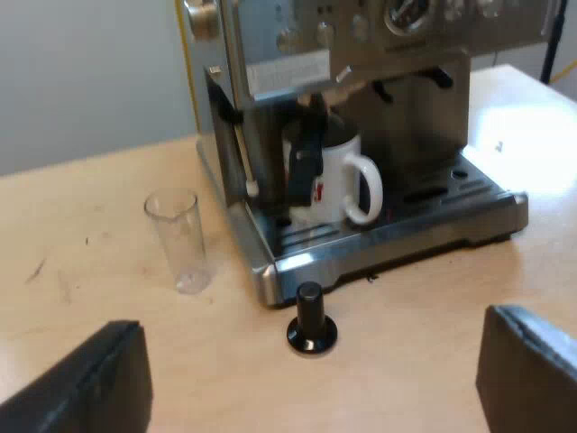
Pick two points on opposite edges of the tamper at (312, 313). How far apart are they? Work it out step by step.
Real size ≈ 7.2 cm
Opposite edges: (312, 281), (312, 354)
Apparent size = 354 - 281 = 73 px
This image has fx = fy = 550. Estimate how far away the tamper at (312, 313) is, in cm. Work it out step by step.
Distance = focal length * real size / apparent size = 550 * 7.2 / 73 = 54.2 cm
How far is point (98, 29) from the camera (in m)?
1.083
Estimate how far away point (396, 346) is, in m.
0.524
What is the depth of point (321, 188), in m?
0.550
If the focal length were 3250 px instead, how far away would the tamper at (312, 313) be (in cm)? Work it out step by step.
Distance = focal length * real size / apparent size = 3250 * 7.2 / 73 = 320.5 cm
